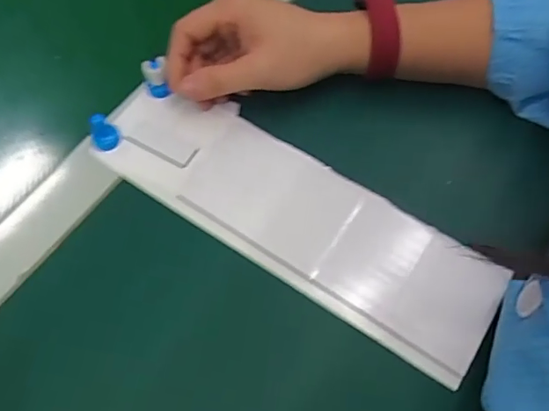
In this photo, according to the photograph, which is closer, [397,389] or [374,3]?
[397,389]

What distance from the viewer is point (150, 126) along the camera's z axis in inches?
13.54

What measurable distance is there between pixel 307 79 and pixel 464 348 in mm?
190

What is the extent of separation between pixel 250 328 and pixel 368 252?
0.084m

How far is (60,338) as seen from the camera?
10.77 inches

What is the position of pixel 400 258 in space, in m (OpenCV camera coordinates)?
(0.076, 0.032, 0.300)

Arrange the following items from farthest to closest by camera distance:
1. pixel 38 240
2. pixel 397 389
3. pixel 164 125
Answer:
pixel 164 125 > pixel 38 240 > pixel 397 389

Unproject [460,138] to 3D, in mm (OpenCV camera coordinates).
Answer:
(129, -47, 343)

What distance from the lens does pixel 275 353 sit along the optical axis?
28.7cm

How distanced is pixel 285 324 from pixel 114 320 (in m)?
0.098

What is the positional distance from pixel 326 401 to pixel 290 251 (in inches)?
3.41

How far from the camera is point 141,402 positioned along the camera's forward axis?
0.269m

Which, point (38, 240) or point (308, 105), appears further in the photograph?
point (308, 105)

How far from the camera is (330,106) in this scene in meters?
0.348

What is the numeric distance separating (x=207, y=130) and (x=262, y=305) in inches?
4.98

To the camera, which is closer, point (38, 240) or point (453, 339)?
point (453, 339)

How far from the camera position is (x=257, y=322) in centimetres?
29.2

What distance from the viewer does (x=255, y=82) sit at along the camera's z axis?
323 mm

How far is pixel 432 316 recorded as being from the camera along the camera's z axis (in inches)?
11.12

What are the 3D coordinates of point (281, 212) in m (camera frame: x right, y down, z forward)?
(0.005, 0.004, 0.309)

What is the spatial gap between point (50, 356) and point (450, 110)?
0.988 ft

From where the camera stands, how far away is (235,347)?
11.32 inches

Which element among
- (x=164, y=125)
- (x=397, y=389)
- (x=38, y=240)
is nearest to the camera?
(x=397, y=389)
